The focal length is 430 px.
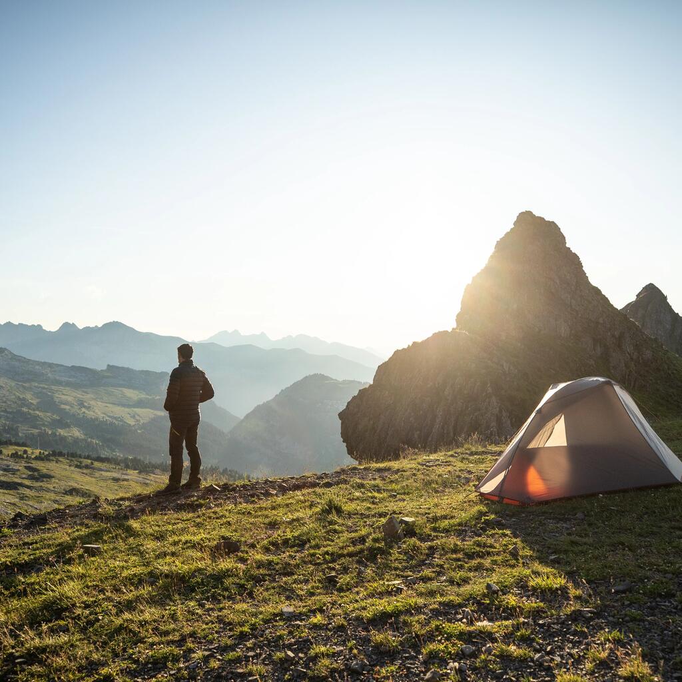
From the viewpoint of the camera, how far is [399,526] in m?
10.0

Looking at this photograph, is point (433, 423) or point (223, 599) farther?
point (433, 423)

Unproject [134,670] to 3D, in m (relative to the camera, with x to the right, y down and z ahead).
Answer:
(-2.87, 4.57, 5.96)

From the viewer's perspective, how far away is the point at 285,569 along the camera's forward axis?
874 centimetres

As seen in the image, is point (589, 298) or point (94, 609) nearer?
point (94, 609)

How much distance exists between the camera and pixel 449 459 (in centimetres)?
1900

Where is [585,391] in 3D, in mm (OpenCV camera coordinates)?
(7129, 1488, 12531)

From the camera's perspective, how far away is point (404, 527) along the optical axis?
1021cm

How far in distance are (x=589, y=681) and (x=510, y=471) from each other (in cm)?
746

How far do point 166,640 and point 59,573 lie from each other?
409 cm

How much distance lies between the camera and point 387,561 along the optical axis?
8.77 m

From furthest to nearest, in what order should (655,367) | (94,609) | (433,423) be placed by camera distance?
(655,367), (433,423), (94,609)

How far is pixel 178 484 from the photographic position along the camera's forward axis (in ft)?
50.7

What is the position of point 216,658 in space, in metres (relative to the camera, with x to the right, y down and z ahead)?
(-1.74, 4.44, 6.00)

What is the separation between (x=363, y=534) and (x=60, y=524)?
8.92 m

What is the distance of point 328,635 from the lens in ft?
21.1

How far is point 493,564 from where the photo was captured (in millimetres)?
8297

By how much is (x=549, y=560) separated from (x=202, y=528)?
27.1 feet

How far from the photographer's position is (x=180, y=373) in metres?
14.9

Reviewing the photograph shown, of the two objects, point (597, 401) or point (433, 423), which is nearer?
point (597, 401)

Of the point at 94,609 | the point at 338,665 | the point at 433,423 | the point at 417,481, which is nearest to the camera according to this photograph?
the point at 338,665

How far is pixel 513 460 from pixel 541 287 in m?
74.4

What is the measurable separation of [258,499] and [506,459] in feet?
25.8
